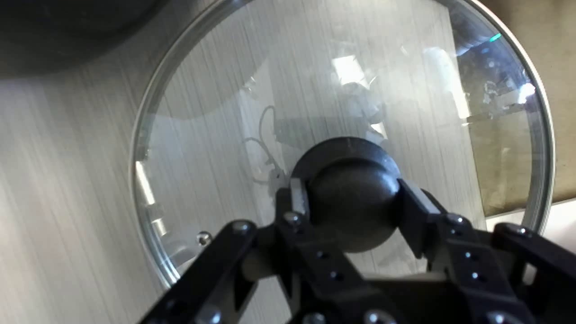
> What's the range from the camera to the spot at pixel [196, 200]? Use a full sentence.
The distance between the camera and the spot at pixel [196, 200] comes out to 210 mm.
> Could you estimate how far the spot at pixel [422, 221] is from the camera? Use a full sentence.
Along the camera's viewing axis, the spot at pixel [422, 221] is 135 mm out.
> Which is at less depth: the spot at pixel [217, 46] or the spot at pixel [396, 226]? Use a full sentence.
Of the spot at pixel [217, 46] and the spot at pixel [396, 226], the shallower in depth is the spot at pixel [396, 226].
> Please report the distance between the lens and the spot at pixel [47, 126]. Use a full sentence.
Looking through the camera, the spot at pixel [47, 126] is about 207 mm away.
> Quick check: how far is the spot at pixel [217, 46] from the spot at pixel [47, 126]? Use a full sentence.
The Euclidean distance from the spot at pixel [217, 46] to the spot at pixel [47, 126] measures 119 mm.
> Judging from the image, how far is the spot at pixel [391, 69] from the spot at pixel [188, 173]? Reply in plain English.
Straight-line distance, the spot at pixel [391, 69] to the spot at pixel [188, 173]: 139 mm.
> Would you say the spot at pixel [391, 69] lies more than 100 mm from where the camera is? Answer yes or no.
Yes
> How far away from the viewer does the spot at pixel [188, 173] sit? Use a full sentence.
In camera coordinates, the spot at pixel [188, 173] has a depth of 208 mm.
